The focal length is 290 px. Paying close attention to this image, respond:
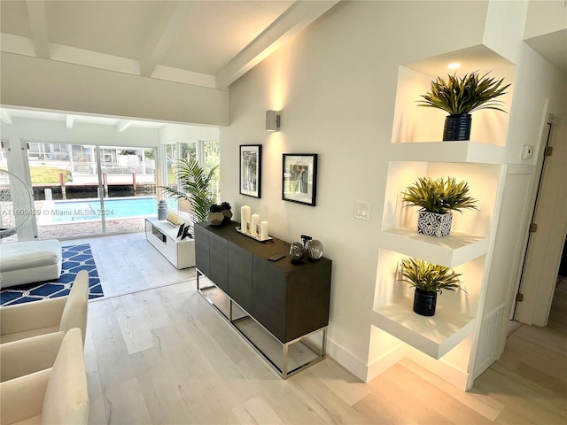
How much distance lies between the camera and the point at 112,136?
6457mm

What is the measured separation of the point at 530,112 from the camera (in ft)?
6.92

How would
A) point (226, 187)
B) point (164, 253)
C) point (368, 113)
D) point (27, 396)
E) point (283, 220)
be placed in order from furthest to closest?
1. point (164, 253)
2. point (226, 187)
3. point (283, 220)
4. point (368, 113)
5. point (27, 396)

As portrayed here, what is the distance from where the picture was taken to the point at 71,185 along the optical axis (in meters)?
6.17

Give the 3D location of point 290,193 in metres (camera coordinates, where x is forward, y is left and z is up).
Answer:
(2.91, -0.07, 0.19)

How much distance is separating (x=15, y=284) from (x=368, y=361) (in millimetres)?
4547

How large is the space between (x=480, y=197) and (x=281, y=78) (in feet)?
6.76

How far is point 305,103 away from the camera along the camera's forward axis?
2654mm

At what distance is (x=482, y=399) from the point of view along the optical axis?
2.19 metres

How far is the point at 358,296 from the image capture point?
7.73ft

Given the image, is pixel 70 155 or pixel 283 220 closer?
pixel 283 220

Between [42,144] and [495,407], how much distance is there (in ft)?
25.5

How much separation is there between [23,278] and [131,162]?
358cm

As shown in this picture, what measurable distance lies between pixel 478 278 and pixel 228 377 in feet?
6.83

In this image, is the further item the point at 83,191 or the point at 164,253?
the point at 83,191

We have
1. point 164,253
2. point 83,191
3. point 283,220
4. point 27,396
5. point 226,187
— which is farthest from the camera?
point 83,191

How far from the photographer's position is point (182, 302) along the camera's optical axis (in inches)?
141

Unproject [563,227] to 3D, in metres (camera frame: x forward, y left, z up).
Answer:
(2.97, -2.83, -0.16)

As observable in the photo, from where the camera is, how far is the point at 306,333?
8.05 feet

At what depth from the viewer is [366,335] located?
2332mm

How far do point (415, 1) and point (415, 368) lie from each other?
9.17 ft

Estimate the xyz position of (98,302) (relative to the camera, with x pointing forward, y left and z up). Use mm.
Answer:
(3539, 2229, -1085)

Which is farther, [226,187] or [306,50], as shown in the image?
[226,187]
